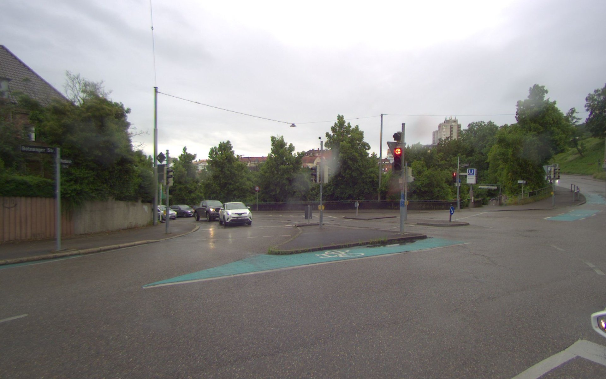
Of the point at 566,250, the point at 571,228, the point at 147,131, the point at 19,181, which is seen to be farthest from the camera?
the point at 147,131

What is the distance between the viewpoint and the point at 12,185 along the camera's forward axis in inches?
440

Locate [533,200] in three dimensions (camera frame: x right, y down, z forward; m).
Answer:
(20.99, 0.72, 28.59)

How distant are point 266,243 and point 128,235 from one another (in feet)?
22.3

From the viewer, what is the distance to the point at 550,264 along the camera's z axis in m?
6.69

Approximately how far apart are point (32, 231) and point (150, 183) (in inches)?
301

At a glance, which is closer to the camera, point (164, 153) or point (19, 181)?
point (19, 181)

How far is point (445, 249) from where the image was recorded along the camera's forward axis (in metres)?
8.53

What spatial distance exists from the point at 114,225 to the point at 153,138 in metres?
7.01

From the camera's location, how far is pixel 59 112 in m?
11.9

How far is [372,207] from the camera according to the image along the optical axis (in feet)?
98.6

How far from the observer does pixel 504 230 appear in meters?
12.1

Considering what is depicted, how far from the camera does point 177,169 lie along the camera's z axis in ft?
155

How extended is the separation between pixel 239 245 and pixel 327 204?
25.4 metres

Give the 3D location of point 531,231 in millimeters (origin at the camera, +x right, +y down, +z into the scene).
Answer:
(8541, 1442, 11702)

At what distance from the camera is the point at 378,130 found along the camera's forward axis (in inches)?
1258

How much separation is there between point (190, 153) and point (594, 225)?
159ft

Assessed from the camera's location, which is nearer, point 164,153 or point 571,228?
point 571,228

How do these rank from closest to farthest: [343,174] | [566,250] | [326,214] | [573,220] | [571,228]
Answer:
[566,250] < [571,228] < [573,220] < [326,214] < [343,174]

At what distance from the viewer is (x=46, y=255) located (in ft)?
27.6

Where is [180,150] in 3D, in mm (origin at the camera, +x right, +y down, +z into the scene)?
(-19822, -6241, 49217)

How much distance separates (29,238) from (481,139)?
8670 centimetres

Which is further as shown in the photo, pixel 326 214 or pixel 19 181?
pixel 326 214
